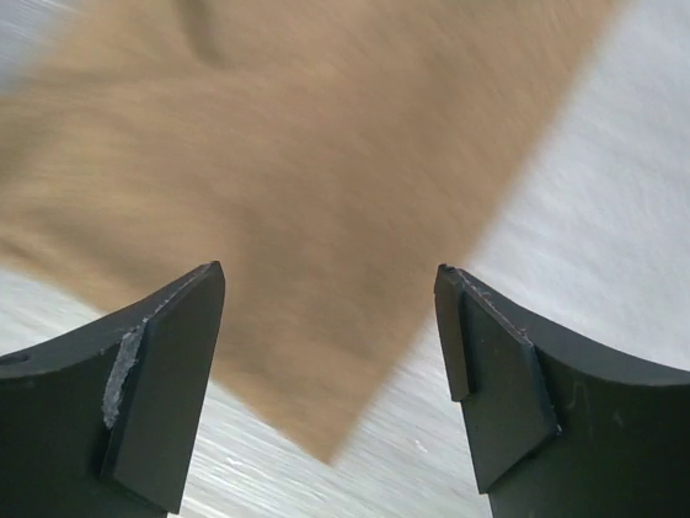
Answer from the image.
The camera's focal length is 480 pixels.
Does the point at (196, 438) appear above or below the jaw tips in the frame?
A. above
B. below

B

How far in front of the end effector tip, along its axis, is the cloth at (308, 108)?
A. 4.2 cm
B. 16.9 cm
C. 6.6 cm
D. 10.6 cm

D

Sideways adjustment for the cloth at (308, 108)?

left: 1.2 cm

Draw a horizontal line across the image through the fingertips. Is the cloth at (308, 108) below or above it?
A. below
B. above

B

